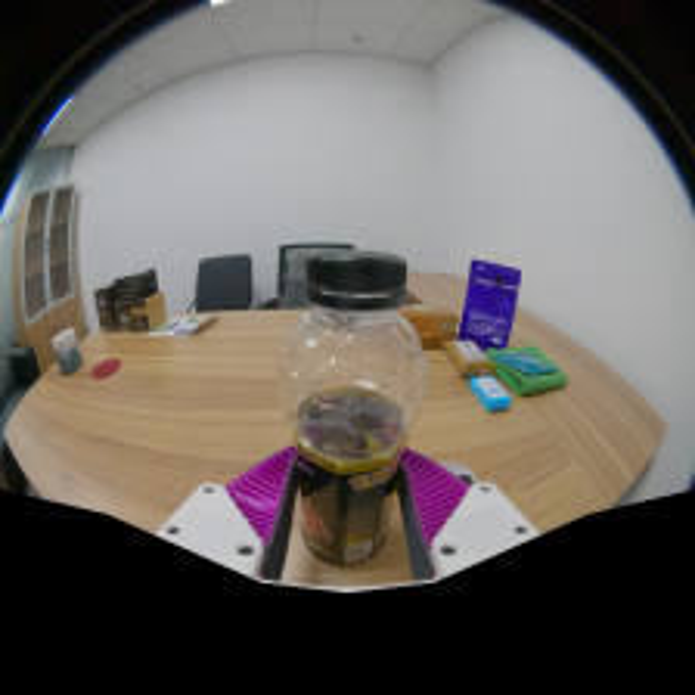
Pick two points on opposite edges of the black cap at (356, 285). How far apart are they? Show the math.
Actual size ≈ 1.9 cm
Edge pixels: (356, 252), (356, 308)
Size in pixels = 308 - 252 = 56 px
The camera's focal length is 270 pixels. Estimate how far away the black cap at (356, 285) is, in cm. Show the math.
Depth = focal length × actual size / size in pixels = 270 × 1.9 / 56 = 9.2 cm
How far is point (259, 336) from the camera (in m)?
0.60
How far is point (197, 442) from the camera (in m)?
0.29
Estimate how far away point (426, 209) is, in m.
1.68
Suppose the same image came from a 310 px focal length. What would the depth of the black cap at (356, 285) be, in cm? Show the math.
Depth = focal length × actual size / size in pixels = 310 × 1.9 / 56 = 10.5 cm
